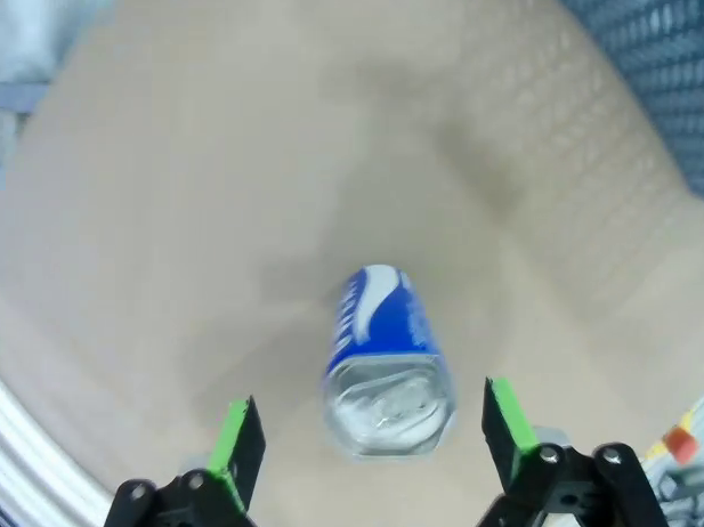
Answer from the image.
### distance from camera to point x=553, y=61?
about 23.3 cm

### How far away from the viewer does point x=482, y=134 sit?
about 24.8 cm

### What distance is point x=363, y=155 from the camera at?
about 25.3 cm

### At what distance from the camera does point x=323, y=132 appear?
about 25.1 cm

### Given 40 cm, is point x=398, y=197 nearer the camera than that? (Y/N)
Y

